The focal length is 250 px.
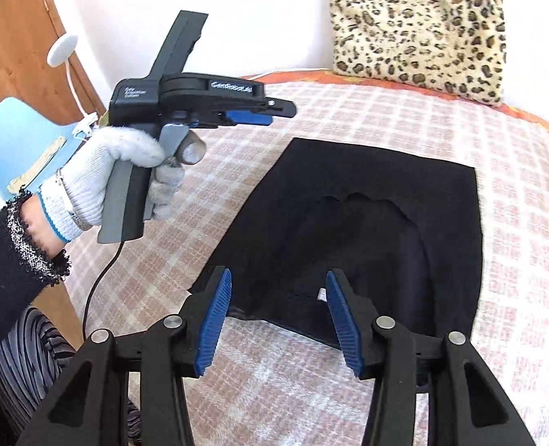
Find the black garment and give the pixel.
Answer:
(356, 213)

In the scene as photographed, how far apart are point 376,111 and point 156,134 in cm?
31.0

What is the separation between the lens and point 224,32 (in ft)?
1.978

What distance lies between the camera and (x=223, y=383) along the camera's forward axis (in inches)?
6.50

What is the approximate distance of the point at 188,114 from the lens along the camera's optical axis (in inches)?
7.59

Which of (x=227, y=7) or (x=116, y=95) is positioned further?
(x=227, y=7)

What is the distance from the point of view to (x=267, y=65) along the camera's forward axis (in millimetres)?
636

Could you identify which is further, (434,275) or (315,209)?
(315,209)

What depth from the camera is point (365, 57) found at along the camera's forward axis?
397 millimetres

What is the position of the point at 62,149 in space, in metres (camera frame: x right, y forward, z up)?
(-0.716, 0.602, 0.236)

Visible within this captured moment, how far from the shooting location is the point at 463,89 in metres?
0.308

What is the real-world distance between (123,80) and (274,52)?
23.18 inches

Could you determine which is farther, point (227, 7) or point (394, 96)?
point (227, 7)

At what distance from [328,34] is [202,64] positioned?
500 mm

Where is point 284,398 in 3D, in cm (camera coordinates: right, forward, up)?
(0.7, 14.9, -12.6)

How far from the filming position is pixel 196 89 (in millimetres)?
158

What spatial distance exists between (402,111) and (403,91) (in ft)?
0.250

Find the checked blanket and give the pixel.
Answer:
(520,299)

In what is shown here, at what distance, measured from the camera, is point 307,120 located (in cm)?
36.0
